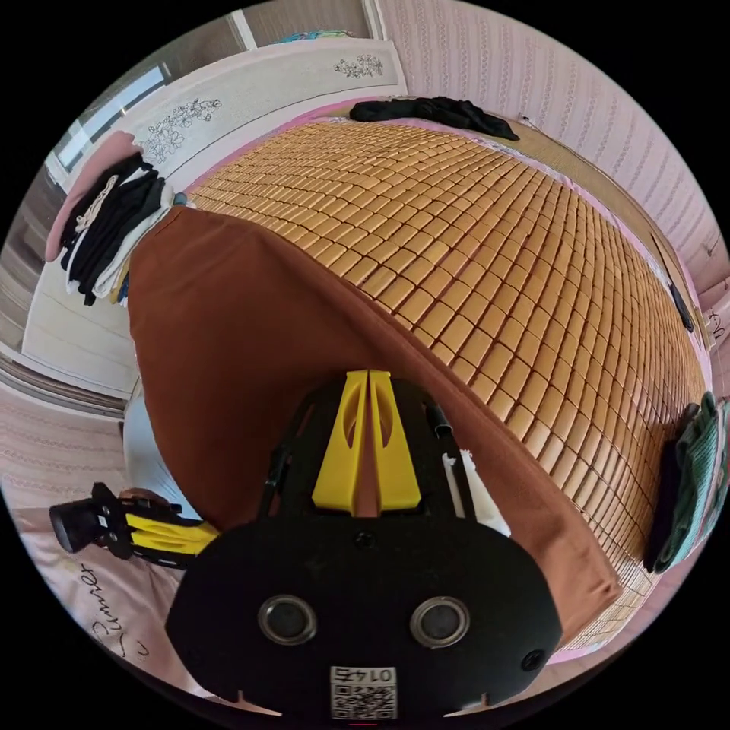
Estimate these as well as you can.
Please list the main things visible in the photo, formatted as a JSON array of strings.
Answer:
["tan tiled mat", "reddish-brown cloth", "stack of folded clothes", "black cloth", "green folded fabric", "white headboard with floral design", "black and yellow grippers", "QR code label"]
Report the depth value at the surface at (477, 299).
Answer:
23.1 centimetres
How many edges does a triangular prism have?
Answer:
A triangular prism has nine edges.
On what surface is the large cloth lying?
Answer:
It is lying on a bed covered with a mat of small tan tiles.
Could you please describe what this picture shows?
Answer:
A fisheye view shows a black gripper with yellow jaws above a reddish-brown cloth spread on a mat, with folded clothes placed around the edges and a second gripper at the left.
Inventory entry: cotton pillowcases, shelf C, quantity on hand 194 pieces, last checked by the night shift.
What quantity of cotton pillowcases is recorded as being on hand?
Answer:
194 pieces
Is the distance from the camera to the woven bamboo mat at pixel (487, 258) greater than the distance to the surface at (365, 202)? Return a boolean.
Answer:
false
